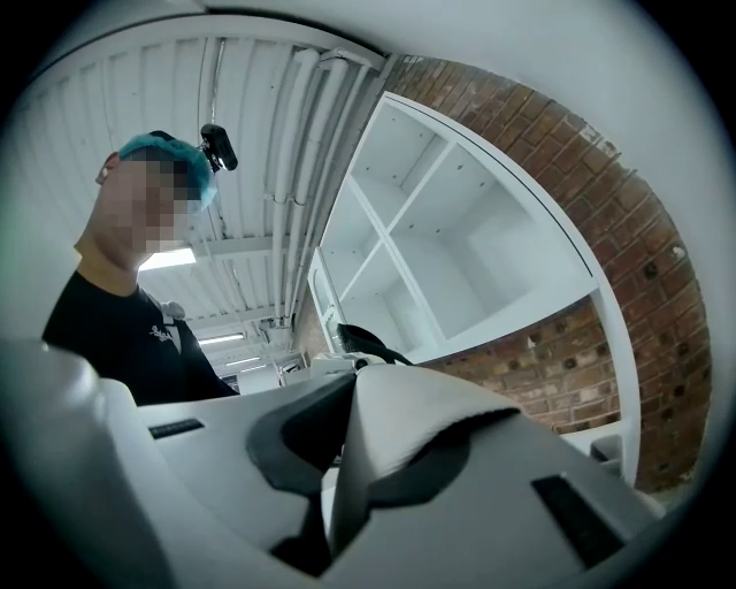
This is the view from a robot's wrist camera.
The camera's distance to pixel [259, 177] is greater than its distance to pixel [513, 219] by 0.84 meters.
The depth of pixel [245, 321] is 3.01 meters.
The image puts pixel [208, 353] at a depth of 3.17 meters.
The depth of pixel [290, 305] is 2.65 meters.
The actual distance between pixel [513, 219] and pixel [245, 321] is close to 3.91 meters.
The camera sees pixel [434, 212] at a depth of 0.41 meters.
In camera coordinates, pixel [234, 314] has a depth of 2.91 meters.
